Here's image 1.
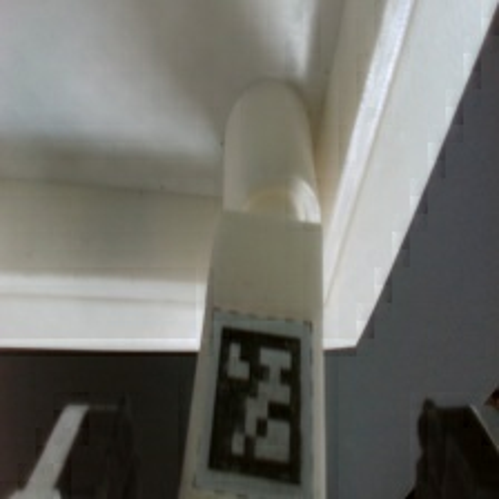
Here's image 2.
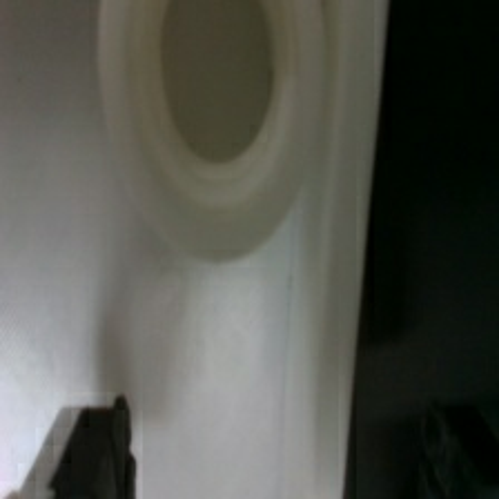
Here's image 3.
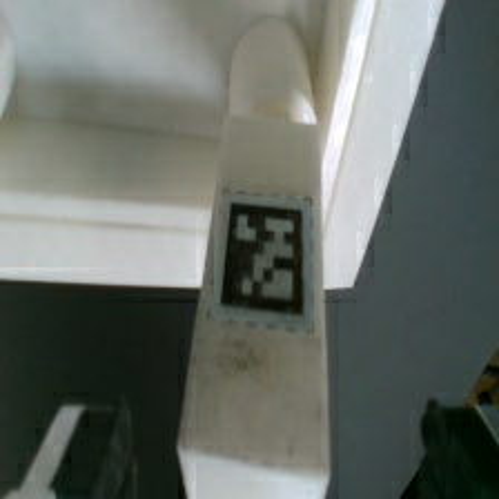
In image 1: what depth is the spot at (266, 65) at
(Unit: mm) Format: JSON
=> {"result_mm": 119}
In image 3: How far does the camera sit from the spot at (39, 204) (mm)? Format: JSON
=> {"result_mm": 132}
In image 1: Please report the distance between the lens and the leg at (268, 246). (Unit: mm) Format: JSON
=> {"result_mm": 97}
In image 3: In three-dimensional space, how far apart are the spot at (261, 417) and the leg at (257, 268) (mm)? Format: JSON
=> {"result_mm": 23}
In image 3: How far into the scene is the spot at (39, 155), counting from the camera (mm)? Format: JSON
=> {"result_mm": 138}
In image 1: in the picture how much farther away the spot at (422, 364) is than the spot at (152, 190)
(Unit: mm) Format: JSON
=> {"result_mm": 92}
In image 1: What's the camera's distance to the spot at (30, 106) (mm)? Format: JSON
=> {"result_mm": 121}
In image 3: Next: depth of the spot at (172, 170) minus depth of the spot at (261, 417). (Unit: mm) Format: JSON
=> {"result_mm": 72}
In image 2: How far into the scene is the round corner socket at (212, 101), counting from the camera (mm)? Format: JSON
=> {"result_mm": 80}
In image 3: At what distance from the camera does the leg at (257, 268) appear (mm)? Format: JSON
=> {"result_mm": 89}
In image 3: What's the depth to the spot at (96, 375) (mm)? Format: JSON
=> {"result_mm": 240}
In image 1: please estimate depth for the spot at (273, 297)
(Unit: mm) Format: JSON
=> {"result_mm": 91}
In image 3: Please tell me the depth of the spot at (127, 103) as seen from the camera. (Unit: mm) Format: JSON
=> {"result_mm": 146}
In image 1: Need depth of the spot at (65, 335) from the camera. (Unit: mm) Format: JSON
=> {"result_mm": 139}
